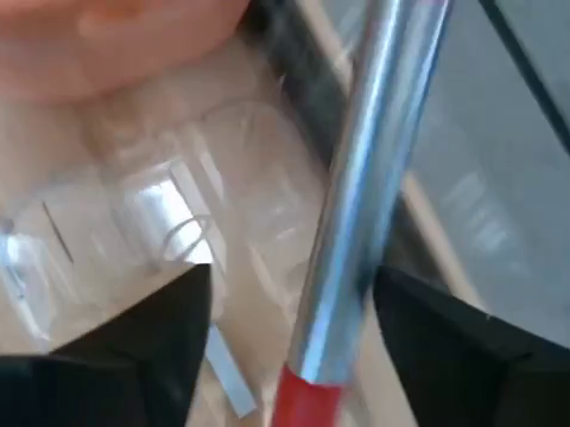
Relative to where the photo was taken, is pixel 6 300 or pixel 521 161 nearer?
pixel 6 300

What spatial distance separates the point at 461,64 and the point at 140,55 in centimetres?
155.2

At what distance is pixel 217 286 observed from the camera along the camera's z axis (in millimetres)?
172

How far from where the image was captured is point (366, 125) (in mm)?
95

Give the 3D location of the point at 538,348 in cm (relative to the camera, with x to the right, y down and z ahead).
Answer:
(4.1, 2.2, 6.5)

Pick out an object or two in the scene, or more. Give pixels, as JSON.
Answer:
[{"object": "clear bin", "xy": [115, 237]}]

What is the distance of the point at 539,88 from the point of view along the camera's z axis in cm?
154.9

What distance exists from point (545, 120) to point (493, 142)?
284mm

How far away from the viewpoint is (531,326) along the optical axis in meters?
0.216

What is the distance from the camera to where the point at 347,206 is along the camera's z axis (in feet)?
0.328

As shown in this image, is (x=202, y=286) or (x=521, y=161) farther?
(x=521, y=161)

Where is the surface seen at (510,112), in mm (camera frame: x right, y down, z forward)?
(825, -374, 1479)

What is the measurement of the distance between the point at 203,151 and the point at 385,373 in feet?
0.452

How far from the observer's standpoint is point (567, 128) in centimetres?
154.9

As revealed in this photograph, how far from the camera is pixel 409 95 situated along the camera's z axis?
0.094 m

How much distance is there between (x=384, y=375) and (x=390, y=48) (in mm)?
153

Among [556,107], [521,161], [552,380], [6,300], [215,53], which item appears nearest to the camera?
[552,380]

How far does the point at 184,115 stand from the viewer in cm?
18.3
